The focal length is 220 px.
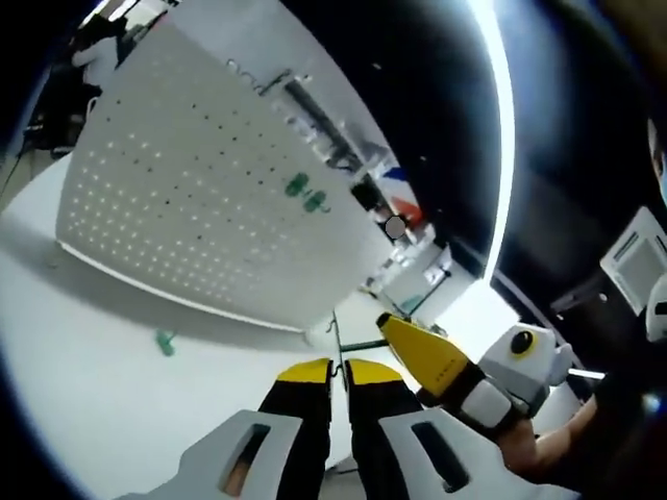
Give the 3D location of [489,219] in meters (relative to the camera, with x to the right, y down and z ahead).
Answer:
(2.609, -0.609, 3.119)

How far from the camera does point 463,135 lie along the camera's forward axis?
2.089 metres

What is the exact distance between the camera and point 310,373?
87mm

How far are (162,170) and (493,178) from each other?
3.237 metres

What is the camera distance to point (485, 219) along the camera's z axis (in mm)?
3223

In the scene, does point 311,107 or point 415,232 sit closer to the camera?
point 311,107

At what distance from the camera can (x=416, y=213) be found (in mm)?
4828

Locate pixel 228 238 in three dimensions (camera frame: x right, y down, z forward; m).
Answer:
(-0.179, -0.028, 0.335)

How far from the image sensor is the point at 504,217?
2.255 metres

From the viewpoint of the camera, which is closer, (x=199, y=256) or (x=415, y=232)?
(x=199, y=256)

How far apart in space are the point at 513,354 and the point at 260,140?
1.227ft

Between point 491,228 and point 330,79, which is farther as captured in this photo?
point 491,228

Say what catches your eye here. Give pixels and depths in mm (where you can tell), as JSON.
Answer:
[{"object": "white tabletop", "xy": [94, 416]}, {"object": "white perforated pegboard panel", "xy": [198, 197], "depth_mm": 267}]

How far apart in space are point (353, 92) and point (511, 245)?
141.24 inches

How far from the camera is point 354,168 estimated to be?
3.013m

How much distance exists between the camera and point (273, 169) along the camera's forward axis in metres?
0.304

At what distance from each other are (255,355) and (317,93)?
9.699 ft

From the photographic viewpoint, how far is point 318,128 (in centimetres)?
256.8
